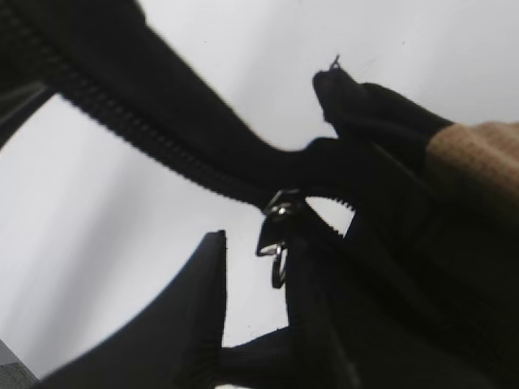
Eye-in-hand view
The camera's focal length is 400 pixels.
Operator: can u tell if the bag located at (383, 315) is left or right of gripper
Robot: right
